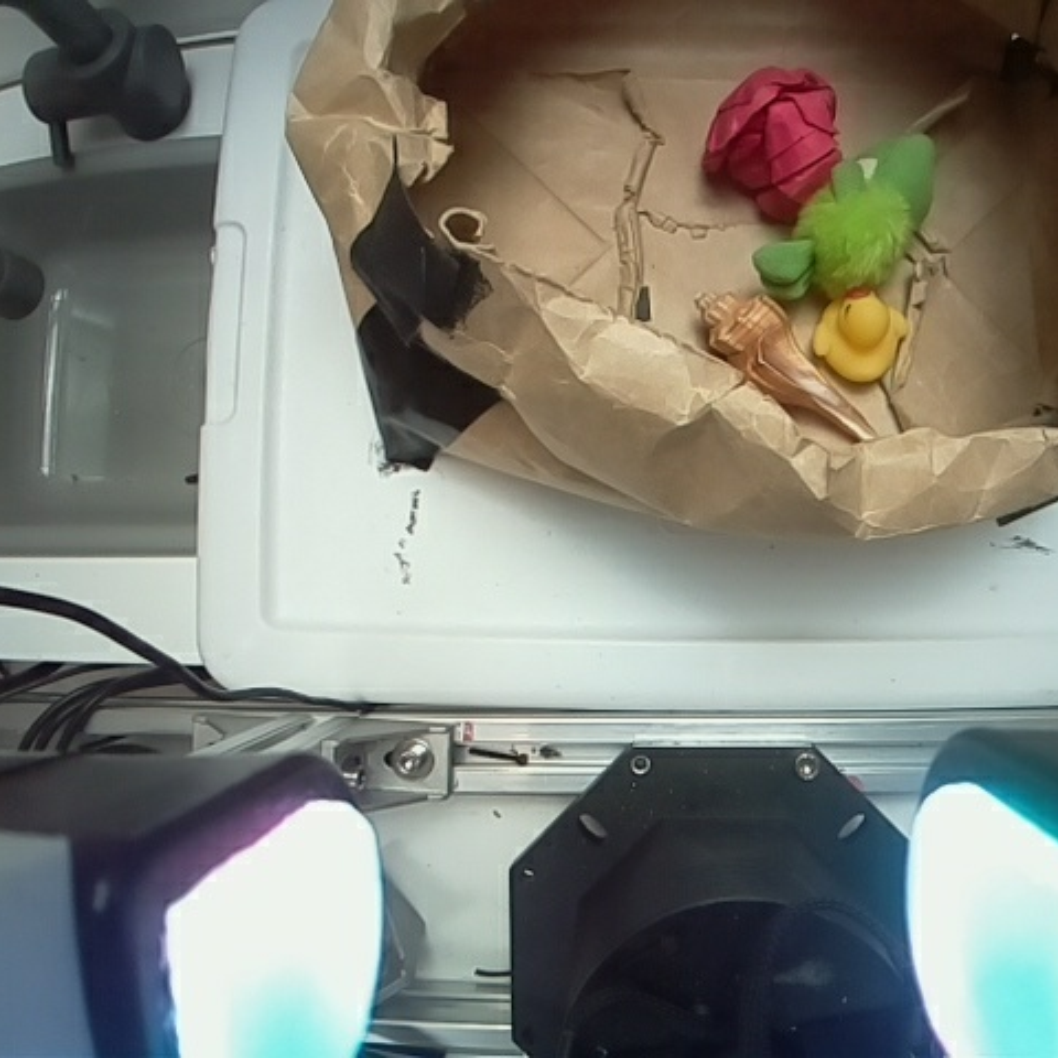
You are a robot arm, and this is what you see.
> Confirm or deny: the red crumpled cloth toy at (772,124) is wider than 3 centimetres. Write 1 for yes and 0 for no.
1
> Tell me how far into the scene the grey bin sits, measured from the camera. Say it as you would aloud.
thirty-one centimetres
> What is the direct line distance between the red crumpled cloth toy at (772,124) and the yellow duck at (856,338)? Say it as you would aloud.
eight centimetres
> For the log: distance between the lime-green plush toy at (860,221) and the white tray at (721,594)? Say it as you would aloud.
fourteen centimetres
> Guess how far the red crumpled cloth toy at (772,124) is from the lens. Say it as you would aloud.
twenty-five centimetres
